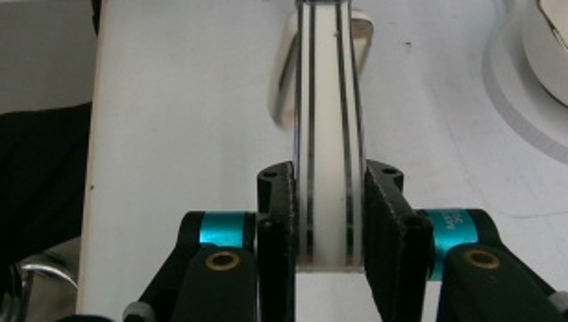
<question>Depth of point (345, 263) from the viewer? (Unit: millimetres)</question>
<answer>90mm</answer>
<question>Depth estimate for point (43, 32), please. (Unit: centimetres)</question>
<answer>126.6cm</answer>
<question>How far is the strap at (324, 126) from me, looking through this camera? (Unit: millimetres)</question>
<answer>102mm</answer>
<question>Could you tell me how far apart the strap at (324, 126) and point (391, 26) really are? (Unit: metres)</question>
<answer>0.286m</answer>
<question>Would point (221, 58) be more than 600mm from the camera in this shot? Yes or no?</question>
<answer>no</answer>
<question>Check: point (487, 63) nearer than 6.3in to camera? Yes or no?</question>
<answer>no</answer>
